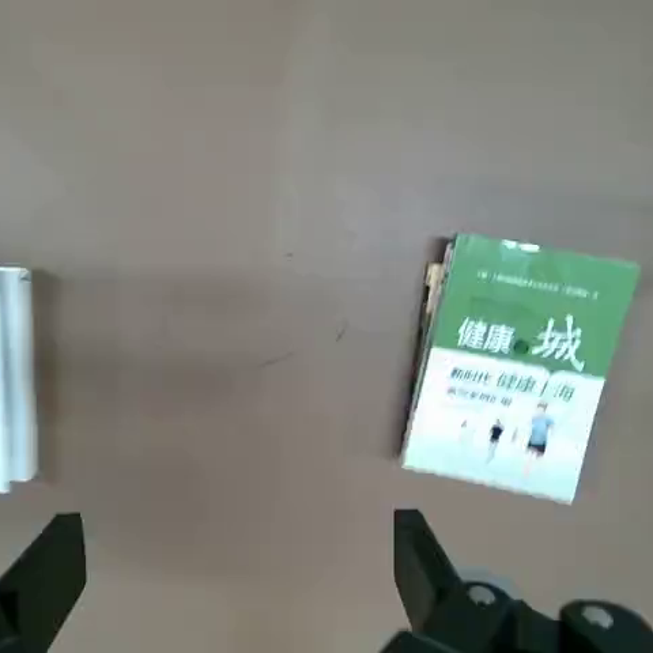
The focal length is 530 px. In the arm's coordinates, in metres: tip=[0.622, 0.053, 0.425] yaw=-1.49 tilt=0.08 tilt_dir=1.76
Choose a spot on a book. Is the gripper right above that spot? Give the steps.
Book: pixel (523, 319)
Spot straight below the gripper: (295, 331)
Gap right in the image ≈ 0.221 m
Gap up in the image ≈ 0.018 m
Image right, in the arm's axes = (cos(yaw), sin(yaw)) = (cos(-1.49), sin(-1.49)) = (0.081, -0.997)
Image up, in the arm's axes = (-sin(yaw), cos(yaw)) = (0.997, 0.081)
Move = gap right × image right + gap up × image up = 0.221 × (0.081, -0.997) + 0.018 × (0.997, 0.081) = (0.036, -0.219) m
Goal = tip + move = (0.622, 0.053) + (0.036, -0.219) = (0.658, -0.166) m
Distance to move = √(0.036² + (-0.219)²) = 0.222 m
Lined up (within 0.02 m)? 0.222 ≥ 0.02, so no
